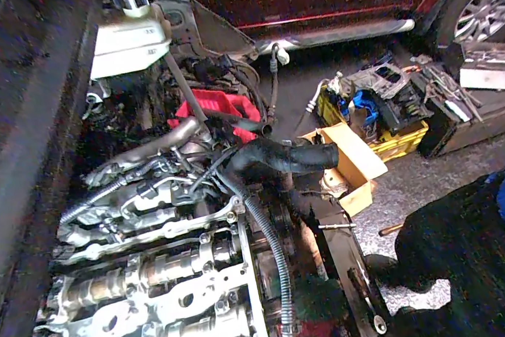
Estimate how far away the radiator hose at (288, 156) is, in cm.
47.0
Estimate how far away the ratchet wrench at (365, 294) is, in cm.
77.9
